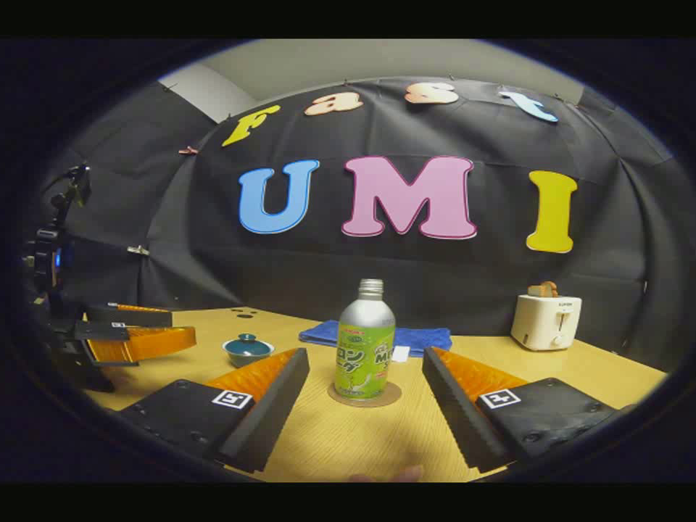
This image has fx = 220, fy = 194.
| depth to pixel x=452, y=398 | 7 cm. |
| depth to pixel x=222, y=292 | 72 cm. |
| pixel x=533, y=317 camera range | 36 cm. |
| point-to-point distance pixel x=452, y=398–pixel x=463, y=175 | 61 cm. |
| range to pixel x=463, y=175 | 50 cm. |
